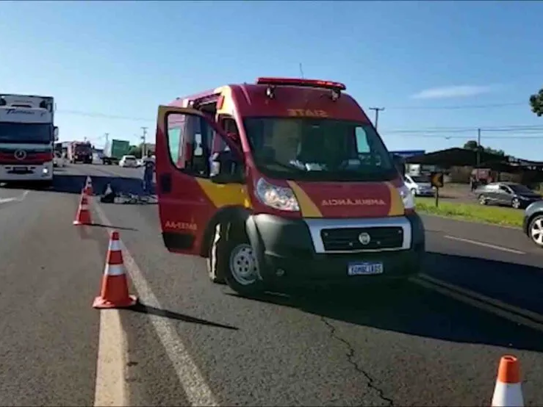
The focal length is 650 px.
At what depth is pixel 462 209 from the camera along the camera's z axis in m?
23.9

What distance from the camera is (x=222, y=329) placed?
228 inches

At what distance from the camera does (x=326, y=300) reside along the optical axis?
276 inches

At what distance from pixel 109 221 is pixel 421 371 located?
11.5 m

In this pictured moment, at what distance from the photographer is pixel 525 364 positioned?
4.93 m

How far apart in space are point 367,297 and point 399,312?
2.48 feet

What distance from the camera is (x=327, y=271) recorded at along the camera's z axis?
6435 mm

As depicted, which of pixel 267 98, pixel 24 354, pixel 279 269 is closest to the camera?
pixel 24 354

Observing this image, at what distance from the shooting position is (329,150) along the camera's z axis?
24.8 feet

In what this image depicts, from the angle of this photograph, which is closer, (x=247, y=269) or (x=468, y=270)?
(x=247, y=269)

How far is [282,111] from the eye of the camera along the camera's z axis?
7698 mm

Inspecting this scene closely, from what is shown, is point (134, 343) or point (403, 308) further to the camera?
point (403, 308)

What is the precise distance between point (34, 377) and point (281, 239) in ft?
9.10

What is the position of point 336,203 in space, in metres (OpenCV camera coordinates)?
(0.67, 0.00, 6.64)

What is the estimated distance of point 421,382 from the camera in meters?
4.51

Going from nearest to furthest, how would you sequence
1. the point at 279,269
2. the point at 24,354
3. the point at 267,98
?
the point at 24,354
the point at 279,269
the point at 267,98

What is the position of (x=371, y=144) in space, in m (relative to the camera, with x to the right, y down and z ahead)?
(1.21, -0.72, 7.88)

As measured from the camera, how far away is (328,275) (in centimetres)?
645

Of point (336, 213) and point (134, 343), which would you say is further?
point (336, 213)

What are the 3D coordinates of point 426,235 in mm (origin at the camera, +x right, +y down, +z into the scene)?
(3333, 687, 13991)

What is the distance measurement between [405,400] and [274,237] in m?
2.67

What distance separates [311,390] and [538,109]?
6438 cm

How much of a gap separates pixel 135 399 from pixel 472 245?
9.41 metres
